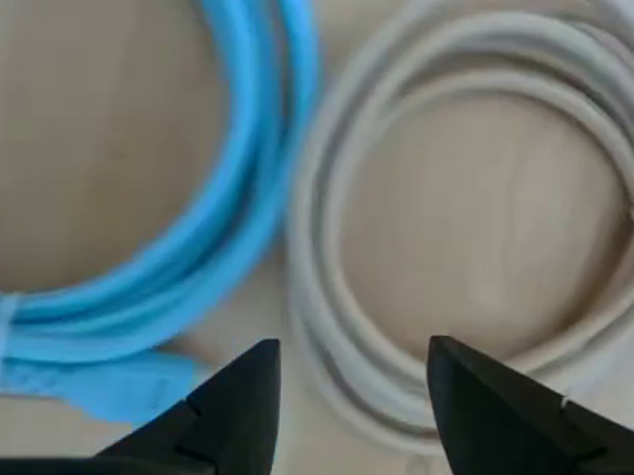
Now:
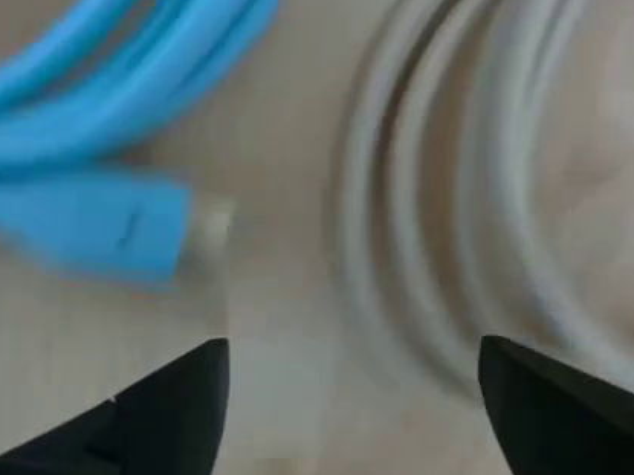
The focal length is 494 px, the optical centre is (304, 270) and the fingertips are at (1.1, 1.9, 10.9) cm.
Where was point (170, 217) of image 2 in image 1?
[184, 383]
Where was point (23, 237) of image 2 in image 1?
[87, 403]
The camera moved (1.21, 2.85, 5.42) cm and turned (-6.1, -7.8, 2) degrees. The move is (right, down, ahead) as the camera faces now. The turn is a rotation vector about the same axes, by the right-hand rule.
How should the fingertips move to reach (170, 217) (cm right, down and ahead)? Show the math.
Match in image 1: (184, 383)
Lens distortion: small
Without the rotation = (184, 383) rotated by (6.1, 7.8, -2) degrees = (258, 330)
Shift in y = 330 − 217 = 113 px
Pixels from centre = 330 − 270 = 60 px
Depth = (focal length × move down − pixels from centre × move ahead) ÷ shift = (494 × 2.85 − 60 × 5.42) ÷ 113 = (1407.9 − 325.2) ÷ 113 = 1082.7 ÷ 113 = 9.6 cm
Right of the camera = (x − centre x) × depth ÷ focal length = (170 − 304) × 9.6 ÷ 494 = -2.6 cm
Down from the camera = (y − centre y) × depth ÷ focal length = (217 − 270) × 9.6 ÷ 494 = -1.0 cm
From the fingertips = (right, down, depth) − fingertips = (-2.6, -1.0, 9.6) − (1.1, 1.9, 10.9) = (-3.7, -2.9, -1.3) cm
Between the fingers? no
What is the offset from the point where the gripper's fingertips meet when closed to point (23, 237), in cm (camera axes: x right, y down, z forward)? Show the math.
Match in image 1: (87, 403)
Lens distortion: small
Without the rotation = (87, 403) rotated by (6.1, 7.8, -2) degrees = (170, 349)
Shift in x = 170 − 23 = 147 px
Pixels from centre = 170 − 304 = -134 px
Depth = (focal length × move right − pixels from centre × move ahead) ÷ shift = (494 × 1.21 − (-134) × 5.42) ÷ 147 = (597.74 − (-726.28)) ÷ 147 = 1324.02 ÷ 147 = 9.0 cm
Right of the camera = (x − centre x) × depth ÷ focal length = (23 − 304) × 9.0 ÷ 494 = -5.1 cm
Down from the camera = (y − centre y) × depth ÷ focal length = (237 − 270) × 9.0 ÷ 494 = -0.6 cm
From the fingertips = (right, down, depth) − fingertips = (-5.1, -0.6, 9.0) − (1.1, 1.9, 10.9) = (-6.2, -2.5, -1.9) cm
Between the fingers? no
